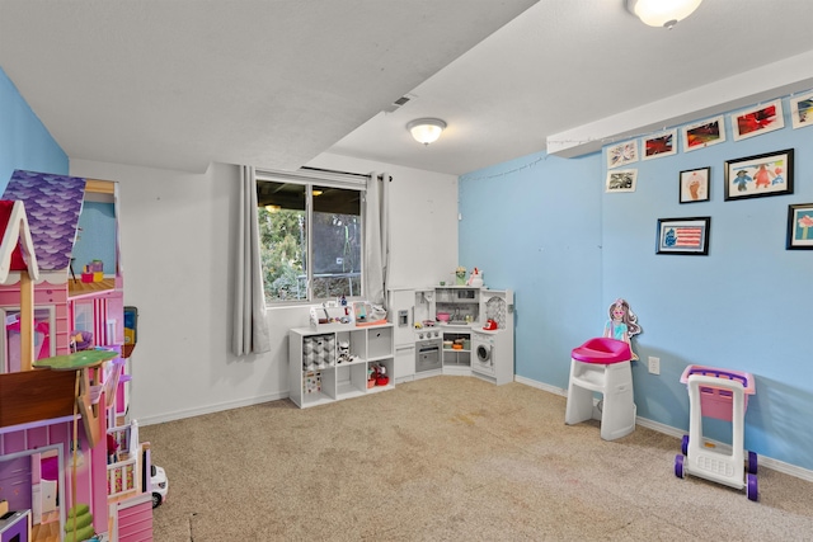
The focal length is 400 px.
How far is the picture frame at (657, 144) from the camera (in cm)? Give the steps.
Opposite edges: (641, 148), (677, 140)
Actual size ~ 27.9 cm
Size in pixels = sqrt((677 - 641)**2 + (148 - 140)**2) = 37 px
Distance from the camera = focal length * actual size / size in pixels = 400 * 27.9 / 37 = 301.6 cm
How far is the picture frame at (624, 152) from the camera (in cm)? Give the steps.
Opposite edges: (606, 158), (638, 149)
Actual size ~ 27.0 cm
Size in pixels = sqrt((638 - 606)**2 + (158 - 149)**2) = 33 px
Distance from the camera = focal length * actual size / size in pixels = 400 * 27.0 / 33 = 327.3 cm
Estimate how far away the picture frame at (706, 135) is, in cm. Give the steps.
Opposite edges: (683, 140), (724, 128)
Actual size ~ 30.3 cm
Size in pixels = sqrt((724 - 683)**2 + (140 - 128)**2) = 43 px
Distance from the camera = focal length * actual size / size in pixels = 400 * 30.3 / 43 = 281.9 cm
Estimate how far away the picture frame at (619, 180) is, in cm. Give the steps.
Opposite edges: (605, 181), (636, 181)
Actual size ~ 25.7 cm
Size in pixels = 636 - 605 = 31 px
Distance from the camera = focal length * actual size / size in pixels = 400 * 25.7 / 31 = 331.6 cm
